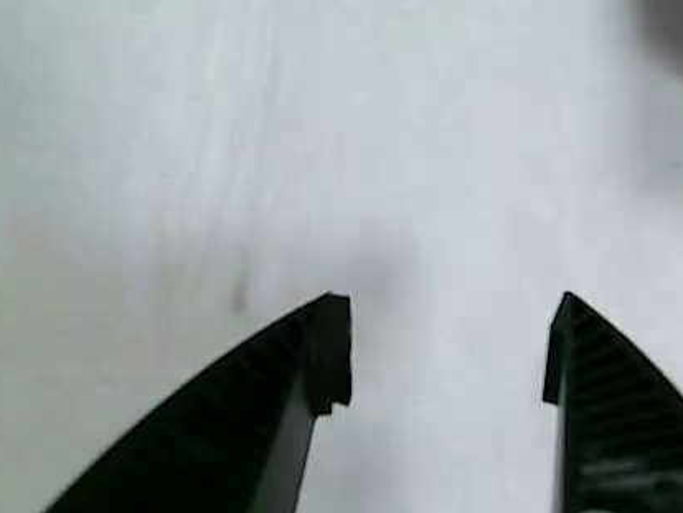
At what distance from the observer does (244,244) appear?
18.3 centimetres

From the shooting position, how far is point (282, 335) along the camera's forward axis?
0.120m

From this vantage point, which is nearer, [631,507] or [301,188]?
[631,507]

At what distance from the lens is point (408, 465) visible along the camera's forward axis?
165 mm

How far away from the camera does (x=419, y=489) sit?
16.3 centimetres

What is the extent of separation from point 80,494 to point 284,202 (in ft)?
0.350

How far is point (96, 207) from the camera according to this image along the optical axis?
192mm

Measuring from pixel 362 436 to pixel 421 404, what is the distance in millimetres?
15

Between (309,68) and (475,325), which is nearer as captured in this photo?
(475,325)

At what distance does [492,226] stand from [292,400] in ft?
0.277

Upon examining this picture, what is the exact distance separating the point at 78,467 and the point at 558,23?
6.21 inches

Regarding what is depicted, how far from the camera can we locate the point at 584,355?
0.115 meters

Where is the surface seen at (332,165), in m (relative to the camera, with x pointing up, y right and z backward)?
(0.023, -0.002, -0.185)

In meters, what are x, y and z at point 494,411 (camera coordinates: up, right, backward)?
(-0.034, 0.034, -0.165)

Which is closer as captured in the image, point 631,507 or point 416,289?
point 631,507

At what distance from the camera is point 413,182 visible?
181 mm

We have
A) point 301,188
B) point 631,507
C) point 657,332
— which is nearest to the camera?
point 631,507

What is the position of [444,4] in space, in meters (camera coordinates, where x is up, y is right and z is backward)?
(0.067, 0.027, -0.192)

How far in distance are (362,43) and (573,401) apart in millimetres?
120

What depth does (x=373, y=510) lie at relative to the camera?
164mm

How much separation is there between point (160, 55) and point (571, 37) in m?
0.108

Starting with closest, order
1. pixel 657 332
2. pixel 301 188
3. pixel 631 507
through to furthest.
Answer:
1. pixel 631 507
2. pixel 657 332
3. pixel 301 188

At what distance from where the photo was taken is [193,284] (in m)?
0.183
